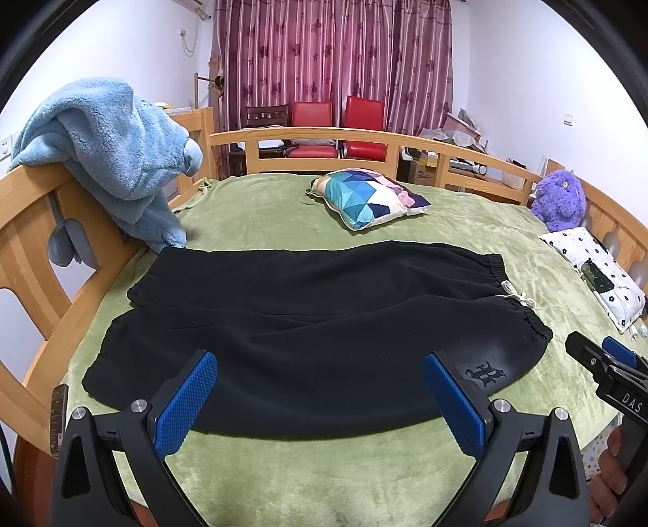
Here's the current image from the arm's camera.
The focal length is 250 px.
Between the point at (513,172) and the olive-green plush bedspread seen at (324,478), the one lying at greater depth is the point at (513,172).
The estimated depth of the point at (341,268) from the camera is 54.1 cm.
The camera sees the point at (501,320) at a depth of 40.7 cm.
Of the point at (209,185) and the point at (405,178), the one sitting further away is the point at (405,178).
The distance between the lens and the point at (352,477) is 23.5 cm.
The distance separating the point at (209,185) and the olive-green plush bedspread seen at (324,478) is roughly 115.3 cm.
